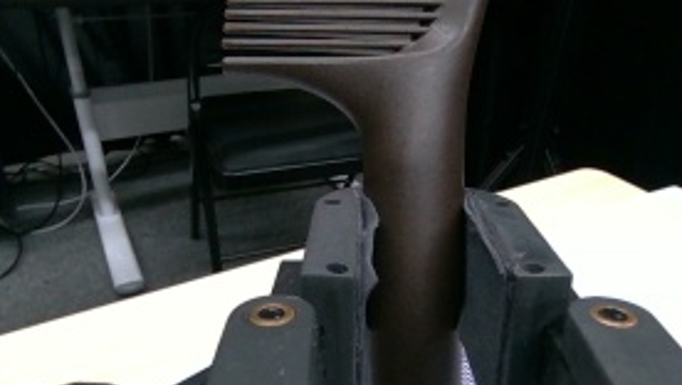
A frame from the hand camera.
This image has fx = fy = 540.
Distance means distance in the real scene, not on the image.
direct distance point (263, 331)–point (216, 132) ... 44.8 inches
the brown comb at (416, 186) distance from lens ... 3.8 inches
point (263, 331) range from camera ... 2.7 inches
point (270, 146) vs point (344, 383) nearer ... Point (344, 383)
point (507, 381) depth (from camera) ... 3.1 inches
